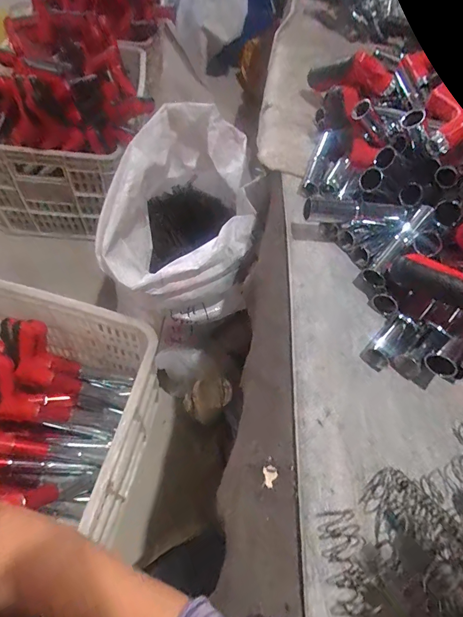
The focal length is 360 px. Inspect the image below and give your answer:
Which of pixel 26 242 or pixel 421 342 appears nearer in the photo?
pixel 421 342

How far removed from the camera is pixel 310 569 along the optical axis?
28.4 cm

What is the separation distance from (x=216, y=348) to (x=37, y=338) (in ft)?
1.242

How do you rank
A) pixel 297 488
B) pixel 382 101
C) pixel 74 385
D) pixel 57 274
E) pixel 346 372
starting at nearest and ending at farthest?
pixel 297 488, pixel 346 372, pixel 382 101, pixel 74 385, pixel 57 274

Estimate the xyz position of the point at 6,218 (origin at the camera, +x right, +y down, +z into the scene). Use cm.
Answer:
(-71.4, -28.6, 113.3)

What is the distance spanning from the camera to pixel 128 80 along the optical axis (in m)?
1.278

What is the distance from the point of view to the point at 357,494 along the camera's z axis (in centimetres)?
31.7

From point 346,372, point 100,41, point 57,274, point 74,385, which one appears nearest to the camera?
point 346,372

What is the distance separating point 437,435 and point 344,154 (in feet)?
1.278

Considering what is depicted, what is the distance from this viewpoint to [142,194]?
70.3 cm

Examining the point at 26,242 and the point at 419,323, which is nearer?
the point at 419,323

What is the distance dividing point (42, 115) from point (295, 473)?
94.8cm

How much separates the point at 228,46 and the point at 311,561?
1.776 meters

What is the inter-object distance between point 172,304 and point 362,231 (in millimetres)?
342

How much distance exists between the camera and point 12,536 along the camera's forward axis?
272mm

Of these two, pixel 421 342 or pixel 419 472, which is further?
pixel 421 342

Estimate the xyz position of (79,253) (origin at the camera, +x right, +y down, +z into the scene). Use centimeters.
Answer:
(-52.9, -19.2, 123.7)

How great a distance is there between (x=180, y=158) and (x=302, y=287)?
507 mm

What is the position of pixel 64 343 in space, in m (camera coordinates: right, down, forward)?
(-0.387, 0.080, 0.824)

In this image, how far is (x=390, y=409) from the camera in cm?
36.5

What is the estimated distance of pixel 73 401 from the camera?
0.780m

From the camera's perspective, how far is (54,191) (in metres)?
1.000

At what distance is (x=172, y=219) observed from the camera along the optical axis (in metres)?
0.915
